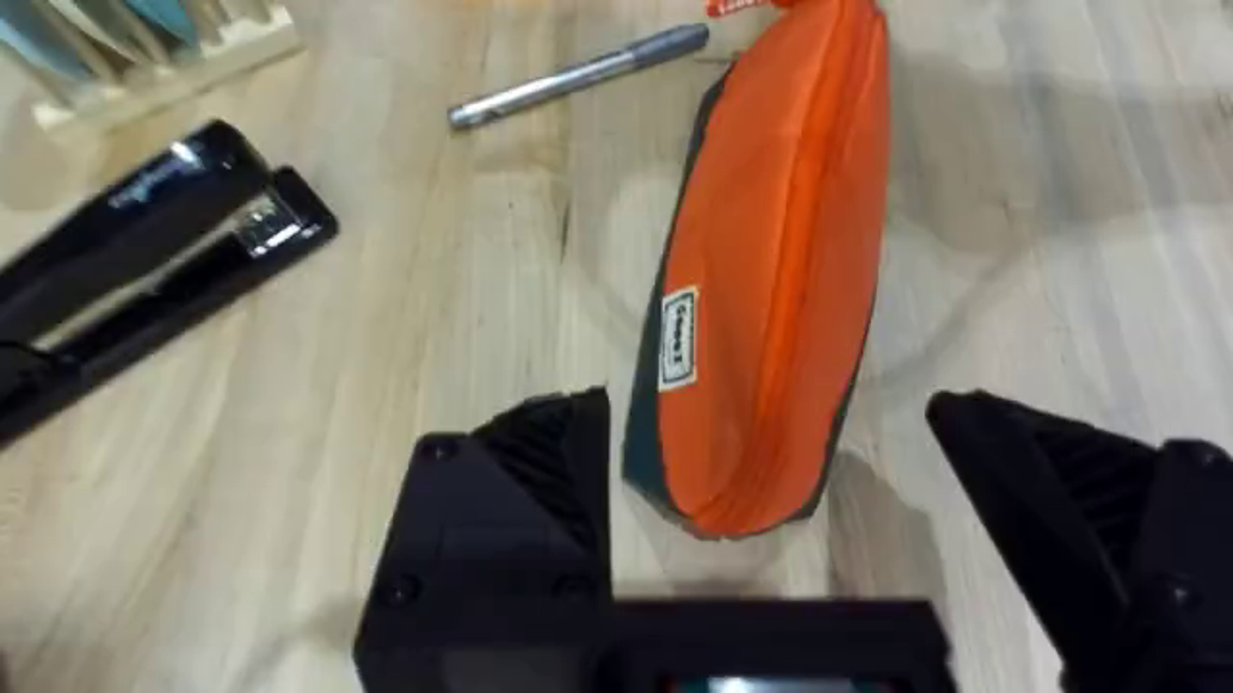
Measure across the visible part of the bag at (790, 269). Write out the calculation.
True size ~ 8.2 cm
Opposite edges: (669, 238), (876, 292)
Size in the image = sqrt((876 - 669)**2 + (292 - 238)**2) = 214 px
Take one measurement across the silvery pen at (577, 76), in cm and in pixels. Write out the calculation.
True size ~ 14.2 cm
Opposite edges: (448, 121), (709, 31)
Size in the image = sqrt((709 - 448)**2 + (121 - 31)**2) = 276 px
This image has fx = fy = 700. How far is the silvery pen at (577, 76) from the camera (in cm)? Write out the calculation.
Depth = focal length * true size / size in the image = 700 * 14.2 / 276 = 36.0 cm
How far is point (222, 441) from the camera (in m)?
0.28
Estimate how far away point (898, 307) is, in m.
0.31
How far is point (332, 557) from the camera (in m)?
0.27
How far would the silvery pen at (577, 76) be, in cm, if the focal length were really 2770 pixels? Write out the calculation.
Depth = focal length * true size / size in the image = 2770 * 14.2 / 276 = 142.5 cm
